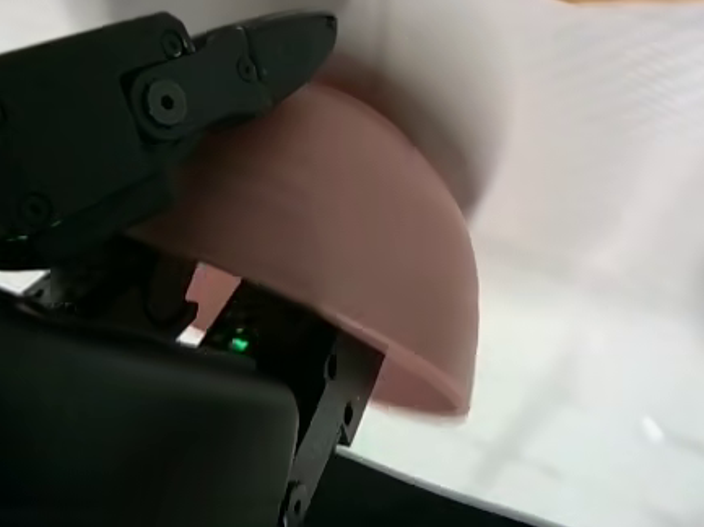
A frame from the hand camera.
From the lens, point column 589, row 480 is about 35.7 centimetres away.
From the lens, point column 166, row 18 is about 9.1 centimetres away.
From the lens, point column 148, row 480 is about 7.0 centimetres away.
